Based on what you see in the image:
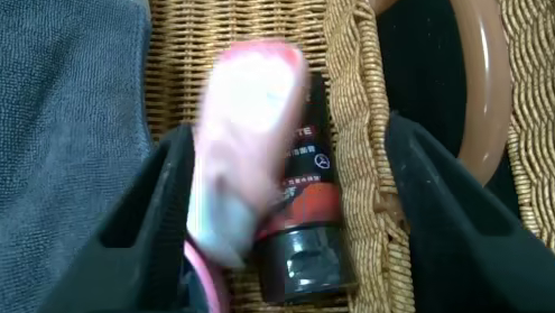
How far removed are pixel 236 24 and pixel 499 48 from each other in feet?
0.57

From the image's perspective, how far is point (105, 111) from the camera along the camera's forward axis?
0.15m

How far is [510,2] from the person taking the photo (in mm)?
244

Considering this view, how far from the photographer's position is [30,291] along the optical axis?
128 millimetres

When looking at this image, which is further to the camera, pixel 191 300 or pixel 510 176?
pixel 510 176

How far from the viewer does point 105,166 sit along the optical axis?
0.478 feet

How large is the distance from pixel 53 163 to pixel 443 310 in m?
0.14

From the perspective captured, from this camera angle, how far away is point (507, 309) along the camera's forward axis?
66 mm

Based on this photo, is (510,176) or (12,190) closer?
(12,190)

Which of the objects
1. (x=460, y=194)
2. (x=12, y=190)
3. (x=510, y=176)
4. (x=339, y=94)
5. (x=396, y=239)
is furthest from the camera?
(x=510, y=176)

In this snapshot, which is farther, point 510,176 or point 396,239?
point 510,176

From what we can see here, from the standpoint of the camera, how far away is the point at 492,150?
11.9 cm

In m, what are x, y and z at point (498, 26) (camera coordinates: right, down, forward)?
(0.072, -0.043, 0.120)

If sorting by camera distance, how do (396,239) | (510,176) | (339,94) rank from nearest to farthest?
1. (396,239)
2. (339,94)
3. (510,176)

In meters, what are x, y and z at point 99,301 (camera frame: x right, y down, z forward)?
(-0.033, 0.027, 0.066)

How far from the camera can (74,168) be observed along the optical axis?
0.14 meters

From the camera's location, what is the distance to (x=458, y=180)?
0.09 meters

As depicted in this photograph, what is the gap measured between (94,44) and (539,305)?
19.1 cm

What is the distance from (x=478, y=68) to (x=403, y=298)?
0.10 meters

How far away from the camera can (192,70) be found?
235 mm

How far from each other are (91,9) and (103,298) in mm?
161

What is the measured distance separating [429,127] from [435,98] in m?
0.02

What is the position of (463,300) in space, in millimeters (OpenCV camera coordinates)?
(39, 30, 78)
